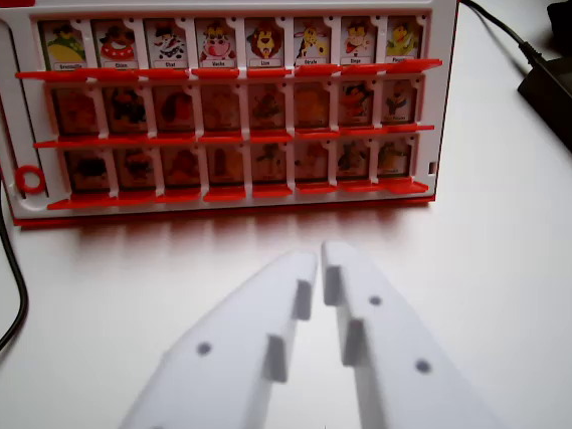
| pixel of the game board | <429, 103> |
